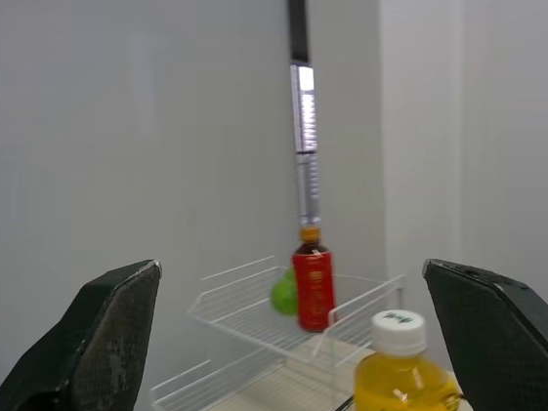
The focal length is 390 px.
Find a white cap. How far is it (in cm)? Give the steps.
Location: (399, 331)
Endpoints: (372, 332), (425, 332)
Apparent span = 425 - 372 = 53 px
Physical span ≈ 2.9 cm
Distance = focal length × physical span / apparent span = 390 × 2.9 / 53 = 21.3 cm
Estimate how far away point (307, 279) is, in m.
0.543
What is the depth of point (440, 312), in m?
0.094
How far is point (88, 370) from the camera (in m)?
0.061
